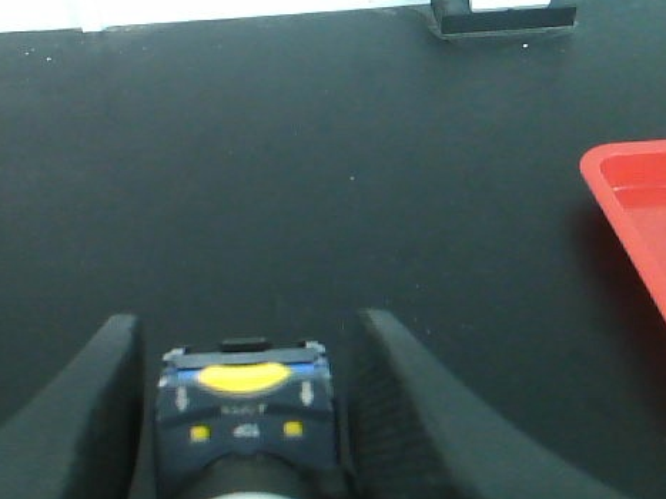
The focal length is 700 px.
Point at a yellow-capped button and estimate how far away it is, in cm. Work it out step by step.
Location: (257, 378)
Edges: (199, 381), (288, 376)
Span in pixels = sqrt((288 - 199)^2 + (381 - 376)^2) = 89 px
True span: about 1.4 cm
Distance from the camera = focal length * true span / span in pixels = 700 * 1.4 / 89 = 11.0 cm
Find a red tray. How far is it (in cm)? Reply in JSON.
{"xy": [659, 190], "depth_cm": 55.9}
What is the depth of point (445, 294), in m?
0.497
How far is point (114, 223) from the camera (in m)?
0.595
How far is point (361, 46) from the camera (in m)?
0.812
